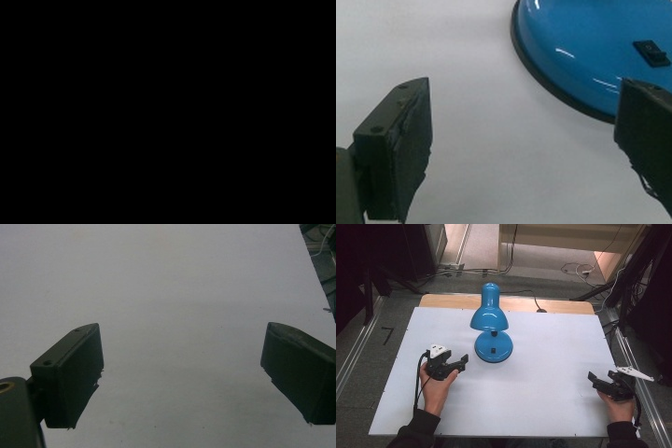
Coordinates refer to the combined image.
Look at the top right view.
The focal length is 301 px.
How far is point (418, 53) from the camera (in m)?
0.180
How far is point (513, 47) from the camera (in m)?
0.200
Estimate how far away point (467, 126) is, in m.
0.156
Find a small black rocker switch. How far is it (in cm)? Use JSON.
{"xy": [651, 53], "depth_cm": 18.1}
